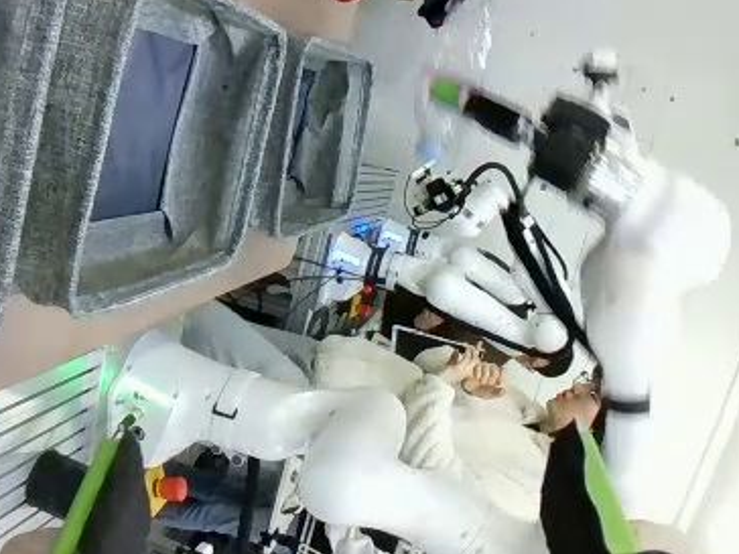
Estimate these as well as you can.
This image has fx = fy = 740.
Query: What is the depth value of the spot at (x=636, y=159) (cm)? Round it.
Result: Approx. 71 cm.
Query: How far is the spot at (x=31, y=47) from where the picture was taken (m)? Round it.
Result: Approx. 0.30 m.
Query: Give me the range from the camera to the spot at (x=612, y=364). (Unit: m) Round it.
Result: Approx. 0.74 m.
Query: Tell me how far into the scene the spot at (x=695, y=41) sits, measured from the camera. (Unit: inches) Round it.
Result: Approx. 135 in.
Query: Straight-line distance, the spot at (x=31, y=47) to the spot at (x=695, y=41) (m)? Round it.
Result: Approx. 3.80 m.
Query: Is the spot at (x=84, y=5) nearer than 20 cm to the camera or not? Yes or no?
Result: No.
